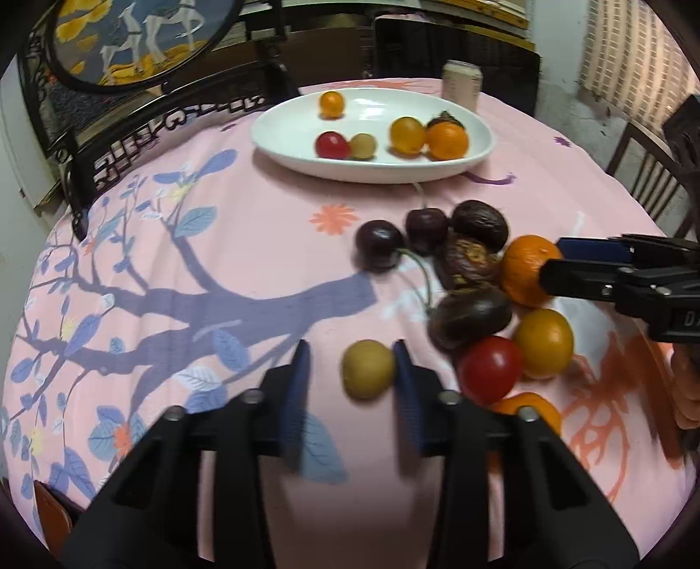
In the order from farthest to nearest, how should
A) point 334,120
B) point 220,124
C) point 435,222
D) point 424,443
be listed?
point 220,124 > point 334,120 > point 435,222 > point 424,443

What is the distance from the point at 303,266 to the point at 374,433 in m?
0.102

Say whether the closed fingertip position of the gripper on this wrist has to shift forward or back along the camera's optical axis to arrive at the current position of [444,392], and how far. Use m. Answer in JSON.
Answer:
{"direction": "back", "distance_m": 0.051}

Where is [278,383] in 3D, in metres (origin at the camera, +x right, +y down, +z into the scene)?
(-0.026, 0.038, 0.090)

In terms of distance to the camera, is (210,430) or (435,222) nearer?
(210,430)

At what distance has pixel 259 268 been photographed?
160 mm

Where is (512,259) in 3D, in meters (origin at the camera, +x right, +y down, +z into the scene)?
(0.093, -0.010, 0.134)

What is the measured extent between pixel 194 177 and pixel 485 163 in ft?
1.024

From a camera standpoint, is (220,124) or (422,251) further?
(220,124)

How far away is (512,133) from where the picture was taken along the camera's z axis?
30.9 centimetres

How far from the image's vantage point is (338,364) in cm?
12.4

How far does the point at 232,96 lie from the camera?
321 mm

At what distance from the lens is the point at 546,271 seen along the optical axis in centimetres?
10.9

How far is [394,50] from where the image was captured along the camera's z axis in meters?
1.871

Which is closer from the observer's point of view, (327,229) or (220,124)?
(327,229)

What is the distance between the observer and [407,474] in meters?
0.091

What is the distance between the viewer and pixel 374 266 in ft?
0.515

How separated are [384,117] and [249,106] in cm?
22.5

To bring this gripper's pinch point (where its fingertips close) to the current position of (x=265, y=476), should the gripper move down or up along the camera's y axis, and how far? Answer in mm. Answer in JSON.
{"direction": "down", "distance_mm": 53}

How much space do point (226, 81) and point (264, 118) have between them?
14.8 cm

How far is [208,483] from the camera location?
8.4 cm

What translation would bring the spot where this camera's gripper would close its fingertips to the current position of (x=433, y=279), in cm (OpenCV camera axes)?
(5.0, -3.3, 2.2)

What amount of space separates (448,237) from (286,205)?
120 millimetres

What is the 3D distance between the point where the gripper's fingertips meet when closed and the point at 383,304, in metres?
0.030

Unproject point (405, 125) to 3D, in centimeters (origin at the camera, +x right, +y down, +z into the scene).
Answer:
(5.1, -13.7, 21.3)

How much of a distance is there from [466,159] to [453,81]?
0.878 ft

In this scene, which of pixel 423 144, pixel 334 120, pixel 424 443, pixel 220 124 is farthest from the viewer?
pixel 220 124
